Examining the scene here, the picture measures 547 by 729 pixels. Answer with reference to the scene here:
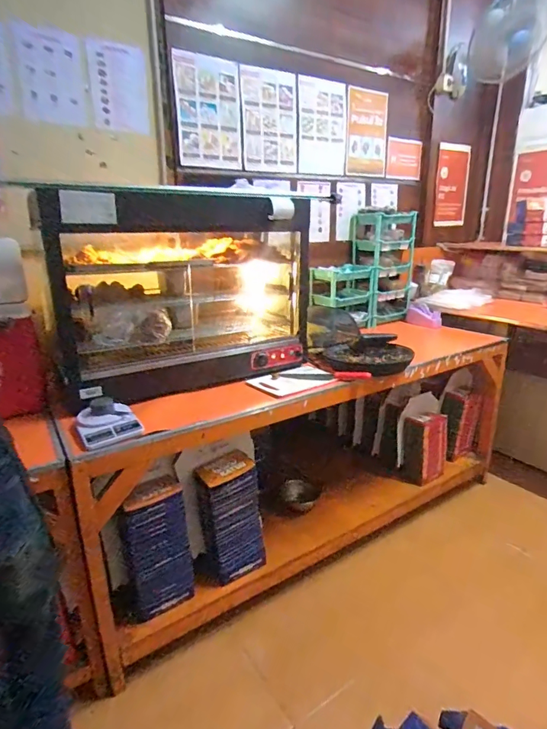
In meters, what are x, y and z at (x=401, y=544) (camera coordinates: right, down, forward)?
(0.534, 0.751, 1.752)

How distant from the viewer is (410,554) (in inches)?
67.67

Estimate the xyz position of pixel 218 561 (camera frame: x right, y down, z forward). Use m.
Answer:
(-0.188, 0.677, 1.447)

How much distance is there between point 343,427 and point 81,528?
1.501 m

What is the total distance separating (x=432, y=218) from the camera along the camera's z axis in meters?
2.544

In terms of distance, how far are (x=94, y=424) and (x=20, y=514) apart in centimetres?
30.2

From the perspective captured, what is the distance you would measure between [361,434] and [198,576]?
3.645 feet

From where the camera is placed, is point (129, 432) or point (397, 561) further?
point (397, 561)

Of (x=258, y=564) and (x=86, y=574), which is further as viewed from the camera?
(x=258, y=564)

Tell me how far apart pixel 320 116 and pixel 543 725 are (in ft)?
8.096

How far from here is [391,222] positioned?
2.295m

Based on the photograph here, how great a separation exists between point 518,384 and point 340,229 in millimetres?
1335

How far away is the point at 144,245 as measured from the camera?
1.627 metres

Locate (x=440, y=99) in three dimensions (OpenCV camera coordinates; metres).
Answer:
(0.933, -1.483, 2.354)

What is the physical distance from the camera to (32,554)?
0.986m

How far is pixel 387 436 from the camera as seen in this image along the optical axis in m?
2.113

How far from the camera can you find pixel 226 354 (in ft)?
5.257

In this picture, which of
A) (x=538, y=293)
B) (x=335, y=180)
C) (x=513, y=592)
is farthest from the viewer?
(x=538, y=293)

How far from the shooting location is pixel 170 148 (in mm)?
1693

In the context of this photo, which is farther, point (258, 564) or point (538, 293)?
point (538, 293)

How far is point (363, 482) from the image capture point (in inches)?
76.06

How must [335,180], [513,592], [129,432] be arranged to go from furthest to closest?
[335,180] > [513,592] > [129,432]

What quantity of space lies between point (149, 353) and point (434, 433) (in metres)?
1.315
